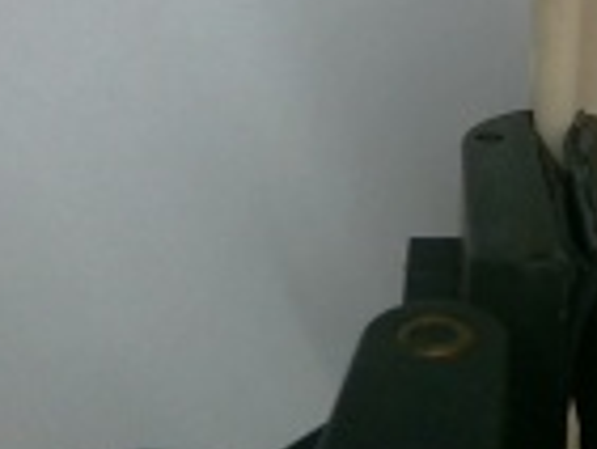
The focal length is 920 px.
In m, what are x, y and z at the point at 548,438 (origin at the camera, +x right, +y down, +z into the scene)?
(0.020, 0.017, 0.073)

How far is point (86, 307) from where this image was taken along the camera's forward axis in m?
0.15

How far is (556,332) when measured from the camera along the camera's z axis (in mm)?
71

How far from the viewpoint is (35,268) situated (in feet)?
0.50

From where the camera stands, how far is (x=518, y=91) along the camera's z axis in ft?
0.50

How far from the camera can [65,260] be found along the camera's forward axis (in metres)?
0.15

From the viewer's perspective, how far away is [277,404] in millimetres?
153

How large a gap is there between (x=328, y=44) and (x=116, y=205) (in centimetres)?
4.2

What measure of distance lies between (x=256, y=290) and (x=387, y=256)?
0.02 meters

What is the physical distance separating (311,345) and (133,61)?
2.11 inches

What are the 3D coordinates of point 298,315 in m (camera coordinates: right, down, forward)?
(0.001, 0.014, 0.153)

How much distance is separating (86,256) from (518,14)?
8.0cm

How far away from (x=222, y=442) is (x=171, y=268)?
1.12 inches

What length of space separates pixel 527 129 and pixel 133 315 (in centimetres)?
8.3

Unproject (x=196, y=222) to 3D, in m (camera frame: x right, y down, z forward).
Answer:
(-0.015, -0.001, 0.153)

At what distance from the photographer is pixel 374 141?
0.15 meters

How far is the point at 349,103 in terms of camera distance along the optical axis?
15.2 centimetres

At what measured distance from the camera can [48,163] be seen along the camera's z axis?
153 mm
